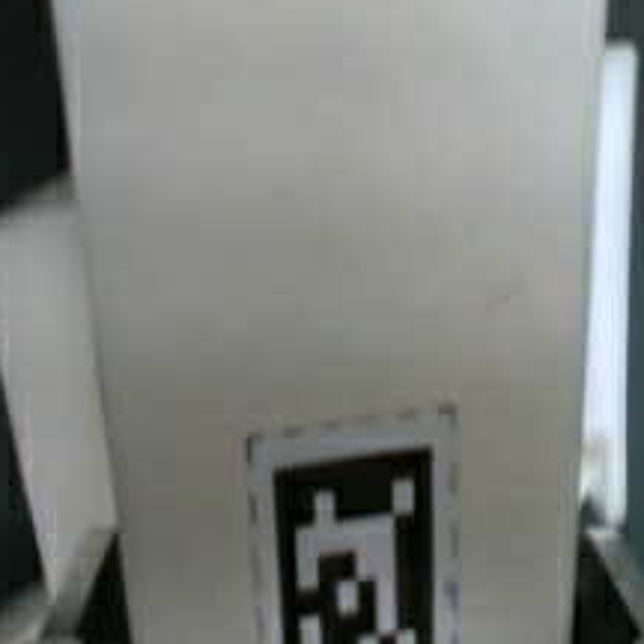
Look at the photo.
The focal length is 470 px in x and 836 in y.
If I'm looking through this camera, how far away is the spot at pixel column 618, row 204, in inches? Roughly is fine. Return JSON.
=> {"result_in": 8}
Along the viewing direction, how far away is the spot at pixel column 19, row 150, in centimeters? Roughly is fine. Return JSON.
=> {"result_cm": 21}
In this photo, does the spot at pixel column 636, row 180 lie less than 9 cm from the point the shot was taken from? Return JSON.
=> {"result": false}
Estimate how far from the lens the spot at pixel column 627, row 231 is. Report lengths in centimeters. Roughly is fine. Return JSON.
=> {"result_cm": 22}
